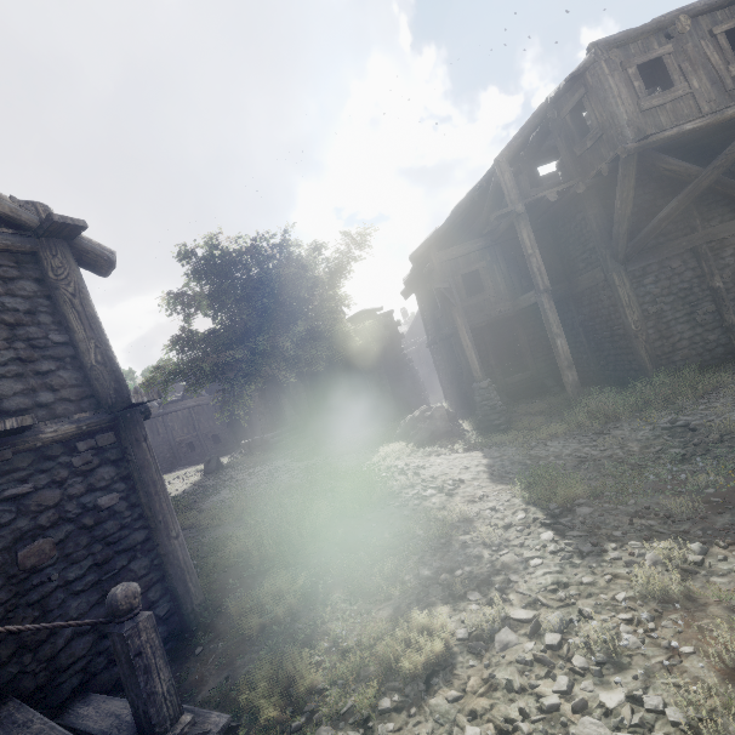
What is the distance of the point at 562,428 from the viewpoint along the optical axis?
1013 cm

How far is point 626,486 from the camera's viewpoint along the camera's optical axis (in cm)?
629

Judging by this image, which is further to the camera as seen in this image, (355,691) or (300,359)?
(300,359)

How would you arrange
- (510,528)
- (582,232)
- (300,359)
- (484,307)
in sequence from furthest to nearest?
(300,359) → (484,307) → (582,232) → (510,528)

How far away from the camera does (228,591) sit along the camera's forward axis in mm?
6471

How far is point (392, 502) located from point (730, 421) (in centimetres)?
680

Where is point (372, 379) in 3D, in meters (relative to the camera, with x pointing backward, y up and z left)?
(-23.06, -0.69, -0.31)

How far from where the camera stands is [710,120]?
1019 centimetres

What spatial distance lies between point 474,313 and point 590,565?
37.3 feet

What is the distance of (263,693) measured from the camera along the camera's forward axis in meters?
4.09

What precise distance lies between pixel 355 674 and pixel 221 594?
3.33m

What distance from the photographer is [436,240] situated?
15073 millimetres

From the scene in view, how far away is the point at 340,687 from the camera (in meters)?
4.04

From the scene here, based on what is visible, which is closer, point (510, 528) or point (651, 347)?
point (510, 528)

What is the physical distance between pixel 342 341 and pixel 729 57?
16.5 meters

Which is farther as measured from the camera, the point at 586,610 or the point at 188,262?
the point at 188,262

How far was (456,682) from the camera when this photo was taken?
3692mm

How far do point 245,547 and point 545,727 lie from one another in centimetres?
559

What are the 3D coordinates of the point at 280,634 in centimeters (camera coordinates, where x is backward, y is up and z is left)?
(-523, -364, 118)

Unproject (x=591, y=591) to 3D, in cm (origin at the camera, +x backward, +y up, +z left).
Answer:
(-432, -247, -246)

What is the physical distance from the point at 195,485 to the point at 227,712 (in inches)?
537

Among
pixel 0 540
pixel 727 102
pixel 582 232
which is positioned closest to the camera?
pixel 0 540

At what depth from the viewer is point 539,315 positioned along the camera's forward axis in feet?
56.2
